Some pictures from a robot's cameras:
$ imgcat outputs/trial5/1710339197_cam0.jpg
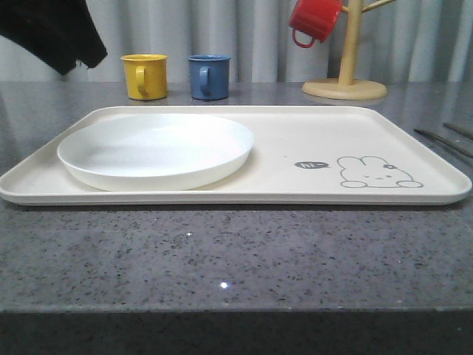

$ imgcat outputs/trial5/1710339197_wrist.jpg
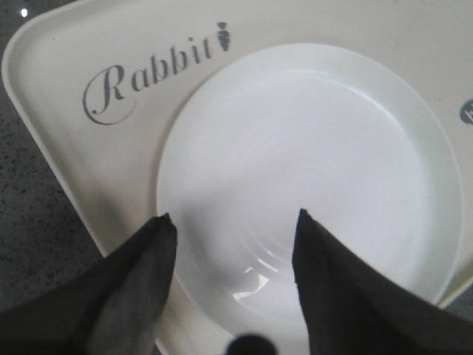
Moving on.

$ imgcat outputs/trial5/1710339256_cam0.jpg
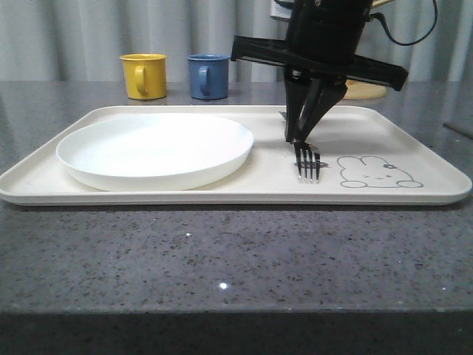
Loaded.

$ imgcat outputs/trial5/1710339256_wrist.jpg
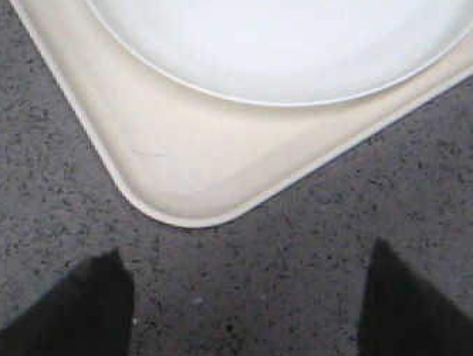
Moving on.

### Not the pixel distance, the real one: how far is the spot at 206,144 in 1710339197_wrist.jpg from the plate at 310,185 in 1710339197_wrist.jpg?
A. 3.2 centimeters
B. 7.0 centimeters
B

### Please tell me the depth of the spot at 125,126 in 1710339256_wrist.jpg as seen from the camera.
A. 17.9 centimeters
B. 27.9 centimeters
B

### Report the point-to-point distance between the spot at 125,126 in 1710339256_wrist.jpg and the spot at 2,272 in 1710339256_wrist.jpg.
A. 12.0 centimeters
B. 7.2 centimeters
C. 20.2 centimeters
B

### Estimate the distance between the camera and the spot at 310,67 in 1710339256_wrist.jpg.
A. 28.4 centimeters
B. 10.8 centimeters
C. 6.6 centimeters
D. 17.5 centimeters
A

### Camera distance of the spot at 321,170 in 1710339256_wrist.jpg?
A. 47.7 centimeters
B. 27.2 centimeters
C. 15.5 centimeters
B

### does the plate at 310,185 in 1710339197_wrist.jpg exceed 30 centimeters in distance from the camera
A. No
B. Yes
A

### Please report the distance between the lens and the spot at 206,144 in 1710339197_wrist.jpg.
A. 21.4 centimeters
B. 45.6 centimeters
A

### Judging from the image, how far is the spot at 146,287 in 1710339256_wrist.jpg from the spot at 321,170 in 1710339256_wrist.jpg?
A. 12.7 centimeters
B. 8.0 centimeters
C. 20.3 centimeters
B

